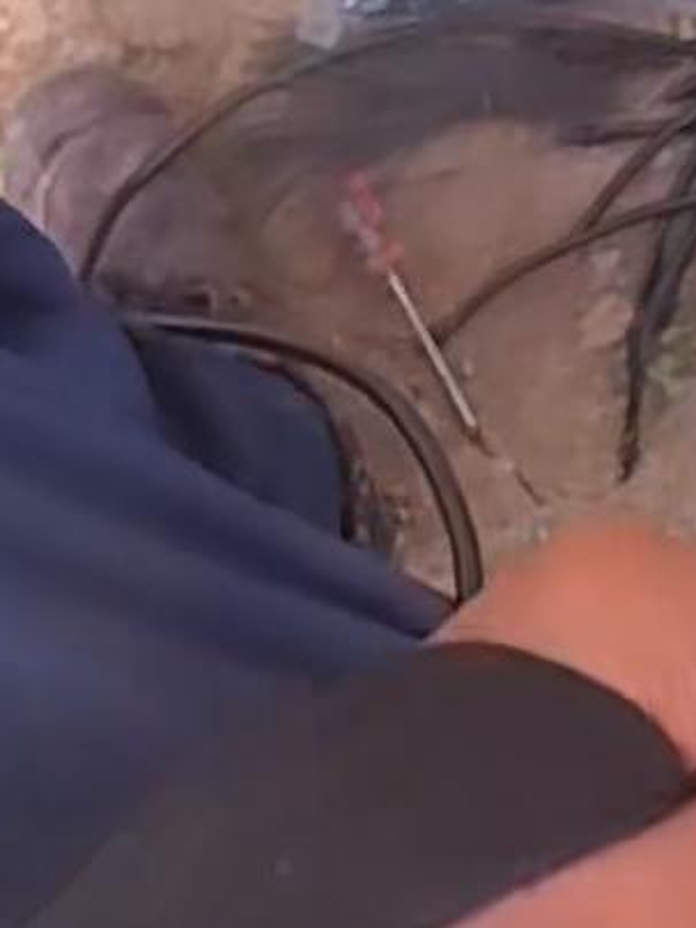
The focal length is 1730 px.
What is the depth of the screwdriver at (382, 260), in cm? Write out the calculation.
Edges: (353, 172), (473, 436)
Actual size parallel to the image plane ≈ 12.3 cm
Size in the image = √((473 - 353)² + (436 - 172)²) = 290 px
Depth = focal length × actual size / size in the image = 1730 × 12.3 / 290 = 73.4 cm
